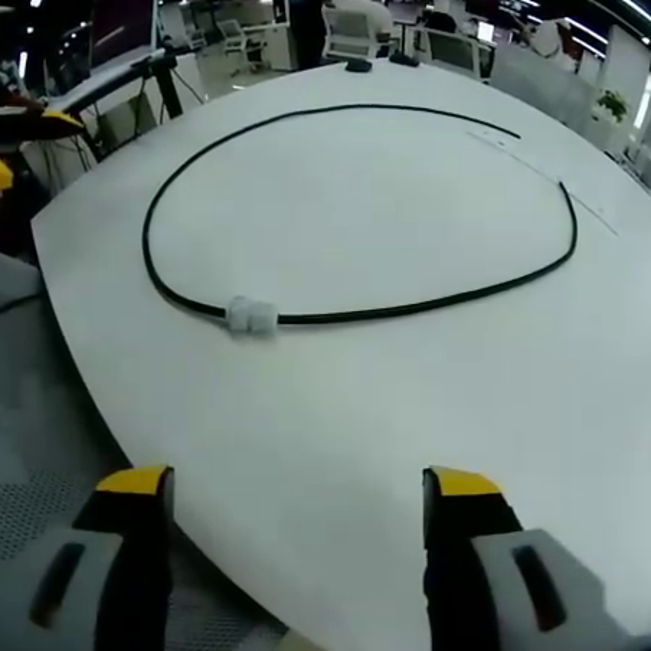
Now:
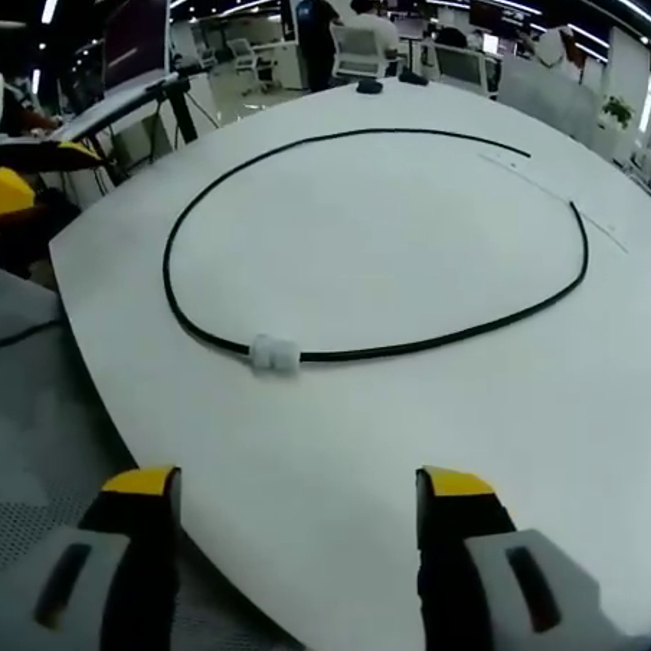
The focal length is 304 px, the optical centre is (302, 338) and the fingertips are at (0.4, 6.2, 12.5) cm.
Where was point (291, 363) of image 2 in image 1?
[269, 325]
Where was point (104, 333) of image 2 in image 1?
[83, 304]
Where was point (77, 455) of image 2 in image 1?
[60, 435]
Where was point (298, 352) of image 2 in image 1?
[276, 314]
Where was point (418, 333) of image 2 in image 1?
[400, 299]
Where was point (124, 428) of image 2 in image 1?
[104, 407]
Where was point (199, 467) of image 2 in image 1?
[185, 447]
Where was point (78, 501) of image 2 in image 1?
[63, 481]
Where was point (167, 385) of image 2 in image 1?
[144, 353]
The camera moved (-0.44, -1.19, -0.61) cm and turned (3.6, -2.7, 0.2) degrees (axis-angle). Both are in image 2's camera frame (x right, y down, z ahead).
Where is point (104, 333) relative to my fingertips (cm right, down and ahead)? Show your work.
Match in image 1: (83, 304)
Lens distortion: too large to triangulate
Depth ≈ 24.5 cm
Right of the camera ≈ -18.8 cm
Down from the camera ≈ -0.5 cm
From the fingertips = (right, down, depth) - fingertips = (-18.8, -0.5, 24.5) - (0.4, 6.2, 12.5) = (-19.2, -6.7, 12.0) cm
Between the fingers? no
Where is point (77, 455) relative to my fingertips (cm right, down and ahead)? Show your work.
Match in image 1: (60, 435)
Lens distortion: too large to triangulate
Depth ≈ 17.5 cm
Right of the camera ≈ -17.5 cm
Down from the camera ≈ 9.2 cm
From the fingertips = (right, down, depth) - fingertips = (-17.5, 9.2, 17.5) - (0.4, 6.2, 12.5) = (-17.9, 3.0, 5.0) cm
Between the fingers? no
